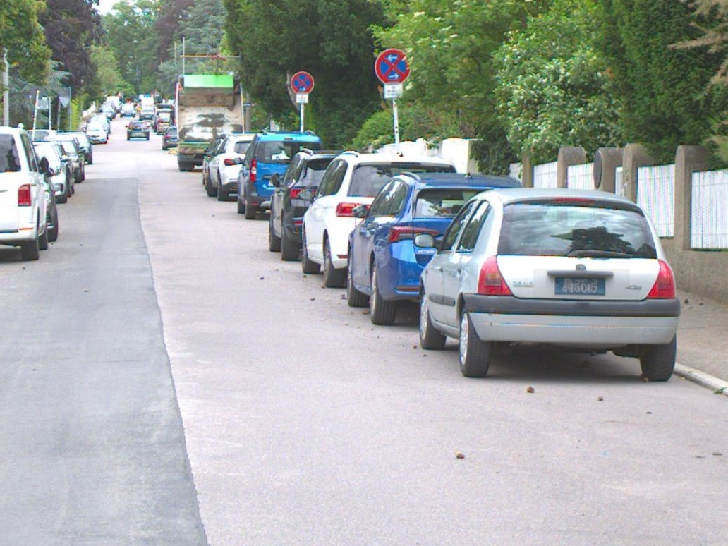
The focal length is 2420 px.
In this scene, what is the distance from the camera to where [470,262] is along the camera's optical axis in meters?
18.2

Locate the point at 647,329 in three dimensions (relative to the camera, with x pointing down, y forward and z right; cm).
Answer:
(41, 1778, 207)

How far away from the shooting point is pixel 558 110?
36955 mm

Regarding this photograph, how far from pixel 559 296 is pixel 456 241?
2479 mm

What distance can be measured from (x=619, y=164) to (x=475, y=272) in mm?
18174

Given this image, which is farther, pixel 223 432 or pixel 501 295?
pixel 501 295

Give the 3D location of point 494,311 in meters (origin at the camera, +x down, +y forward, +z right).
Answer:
(0.28, 17.87, 0.96)

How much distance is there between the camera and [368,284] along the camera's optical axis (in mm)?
26052

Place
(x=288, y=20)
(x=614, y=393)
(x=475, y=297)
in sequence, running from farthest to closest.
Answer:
1. (x=288, y=20)
2. (x=475, y=297)
3. (x=614, y=393)

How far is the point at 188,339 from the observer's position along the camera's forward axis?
68.8 feet

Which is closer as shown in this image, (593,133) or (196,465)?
(196,465)

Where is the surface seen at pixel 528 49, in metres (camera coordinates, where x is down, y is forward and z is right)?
(-3.50, 38.15, 2.59)

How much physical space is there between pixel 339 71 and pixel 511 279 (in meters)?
60.0

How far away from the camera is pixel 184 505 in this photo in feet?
36.6

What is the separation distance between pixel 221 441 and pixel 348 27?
199 ft

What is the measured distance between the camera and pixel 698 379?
18.8m

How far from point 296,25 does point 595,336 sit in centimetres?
5787

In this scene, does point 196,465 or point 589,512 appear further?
point 196,465

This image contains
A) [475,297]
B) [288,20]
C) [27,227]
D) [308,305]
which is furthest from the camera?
[288,20]

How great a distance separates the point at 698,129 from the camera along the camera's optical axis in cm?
2799

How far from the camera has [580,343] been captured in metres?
17.8

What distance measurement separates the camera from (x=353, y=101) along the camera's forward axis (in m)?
76.2

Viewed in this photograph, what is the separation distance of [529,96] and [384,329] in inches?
620
